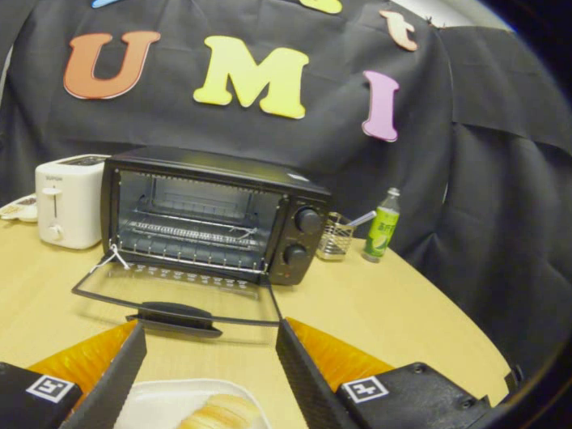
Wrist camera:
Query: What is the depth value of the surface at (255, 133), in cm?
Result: 74.9 cm
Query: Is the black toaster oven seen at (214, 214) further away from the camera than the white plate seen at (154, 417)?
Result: yep
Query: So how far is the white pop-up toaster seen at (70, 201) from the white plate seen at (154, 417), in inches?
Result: 14.5 in
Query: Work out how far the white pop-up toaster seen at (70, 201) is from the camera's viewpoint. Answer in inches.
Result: 12.3 in
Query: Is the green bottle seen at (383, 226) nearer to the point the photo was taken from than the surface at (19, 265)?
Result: nope
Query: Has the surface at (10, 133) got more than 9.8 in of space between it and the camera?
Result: yep
